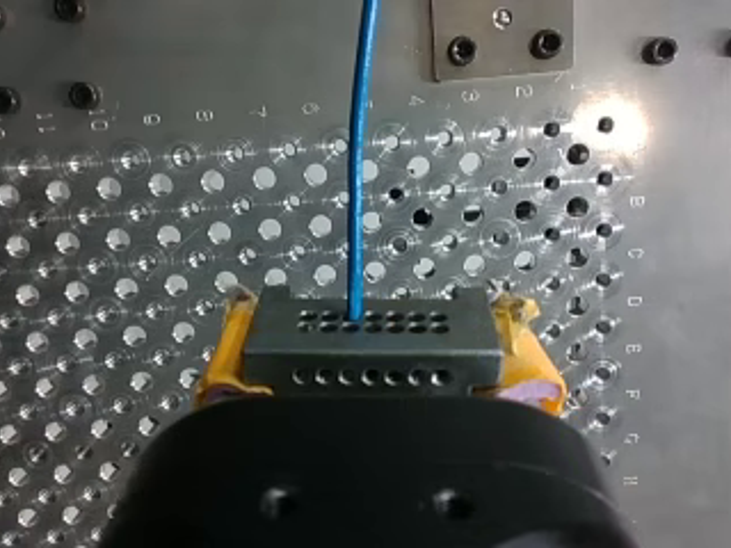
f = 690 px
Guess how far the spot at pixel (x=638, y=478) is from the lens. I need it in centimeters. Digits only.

29.8

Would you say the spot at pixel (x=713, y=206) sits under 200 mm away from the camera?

nope

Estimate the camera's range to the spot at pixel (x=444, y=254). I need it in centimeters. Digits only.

27.6

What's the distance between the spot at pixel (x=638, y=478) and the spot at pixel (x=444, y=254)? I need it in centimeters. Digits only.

13.3

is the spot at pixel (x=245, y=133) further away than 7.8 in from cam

yep

